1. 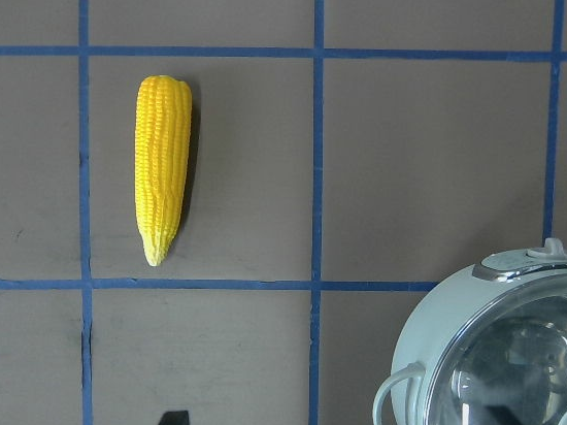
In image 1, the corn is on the left.
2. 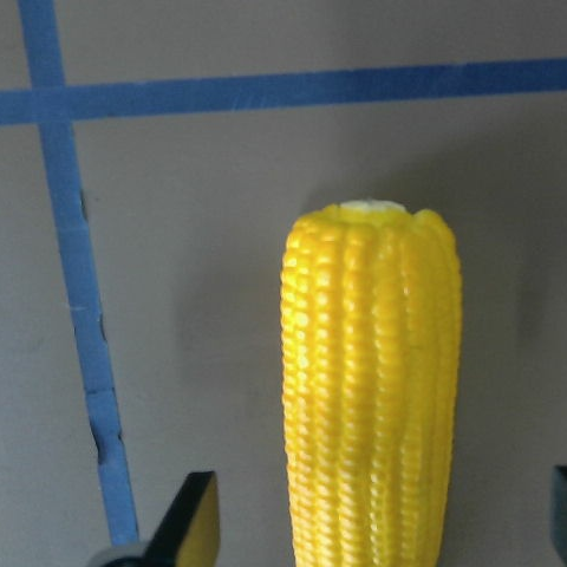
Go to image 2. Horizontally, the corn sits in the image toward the right.
